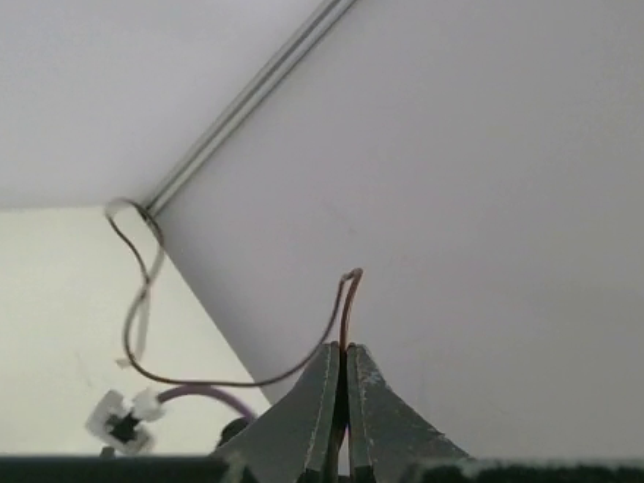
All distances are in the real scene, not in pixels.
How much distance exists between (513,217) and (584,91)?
7.53 inches

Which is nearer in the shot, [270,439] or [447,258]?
[270,439]

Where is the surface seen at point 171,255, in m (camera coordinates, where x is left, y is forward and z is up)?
(0.280, 1.088, -0.028)

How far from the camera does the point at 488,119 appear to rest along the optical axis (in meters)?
0.828

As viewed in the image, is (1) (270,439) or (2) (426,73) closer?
(1) (270,439)

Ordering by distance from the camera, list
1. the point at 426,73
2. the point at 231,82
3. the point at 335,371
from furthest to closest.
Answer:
the point at 231,82 → the point at 426,73 → the point at 335,371

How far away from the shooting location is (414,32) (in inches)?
33.91

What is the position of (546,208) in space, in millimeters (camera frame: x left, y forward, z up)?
(-317, 802, 46)

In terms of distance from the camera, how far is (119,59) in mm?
733

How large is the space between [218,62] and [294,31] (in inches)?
5.41

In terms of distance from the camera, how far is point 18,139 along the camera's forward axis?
73.7cm

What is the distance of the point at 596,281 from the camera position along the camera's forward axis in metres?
0.783

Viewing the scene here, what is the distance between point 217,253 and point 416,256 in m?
0.373

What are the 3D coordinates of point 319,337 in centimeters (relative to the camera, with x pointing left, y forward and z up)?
(0.4, 98.5, -16.6)

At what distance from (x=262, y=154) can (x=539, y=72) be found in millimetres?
455

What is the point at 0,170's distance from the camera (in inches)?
30.02

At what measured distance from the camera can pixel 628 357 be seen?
773 mm

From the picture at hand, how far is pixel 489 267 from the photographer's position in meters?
0.847

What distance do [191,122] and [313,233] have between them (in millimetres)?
269

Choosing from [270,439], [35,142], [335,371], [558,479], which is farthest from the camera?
[35,142]

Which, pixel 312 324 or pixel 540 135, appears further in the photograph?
pixel 312 324

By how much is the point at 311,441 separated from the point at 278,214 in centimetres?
91.9

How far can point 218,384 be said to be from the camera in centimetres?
91.8
